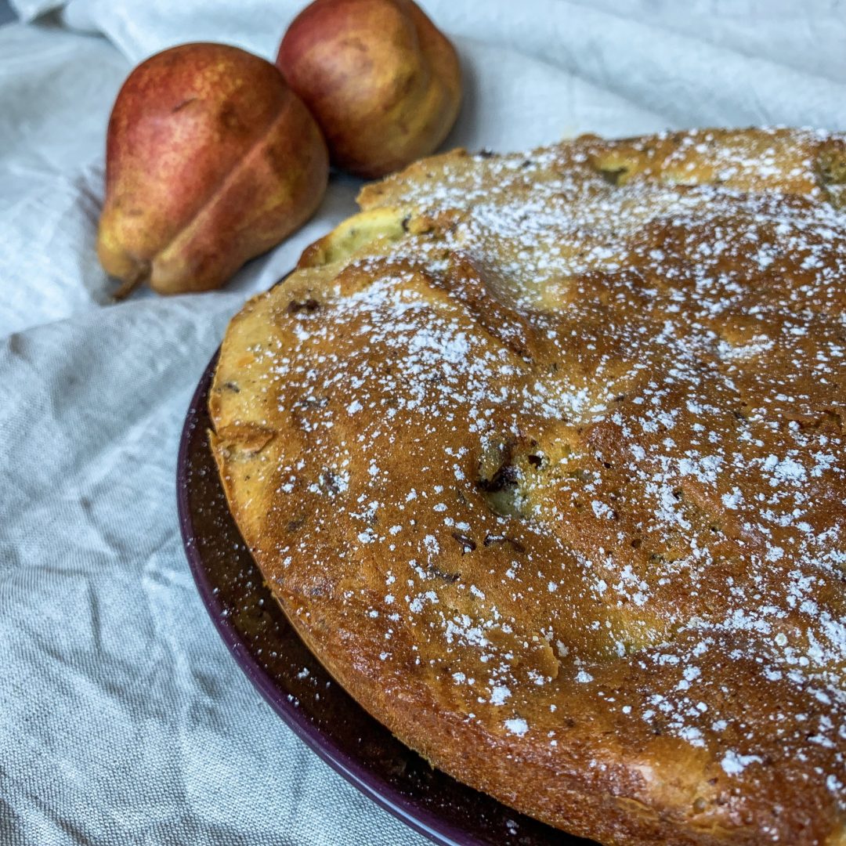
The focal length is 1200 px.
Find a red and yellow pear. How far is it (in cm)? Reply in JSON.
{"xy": [205, 168], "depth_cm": 36.2}
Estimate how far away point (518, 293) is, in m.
0.299
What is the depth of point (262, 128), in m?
0.369
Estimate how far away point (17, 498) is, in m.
0.326
